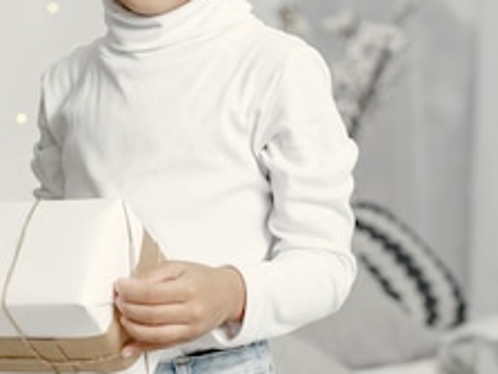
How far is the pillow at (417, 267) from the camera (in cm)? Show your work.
Endpoints: (354, 211), (464, 322)
Actual span ≈ 29.6 cm
Apparent span = √((464 - 354)² + (322 - 211)²) = 156 px
Focal length ≈ 1710 px
Distance = focal length × actual span / apparent span = 1710 × 29.6 / 156 = 324.5 cm
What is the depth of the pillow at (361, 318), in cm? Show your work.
Endpoints: (355, 280), (435, 353)
Actual span ≈ 18.3 cm
Apparent span = √((435 - 355)² + (353 - 280)²) = 108 px
Distance = focal length × actual span / apparent span = 1710 × 18.3 / 108 = 289.8 cm
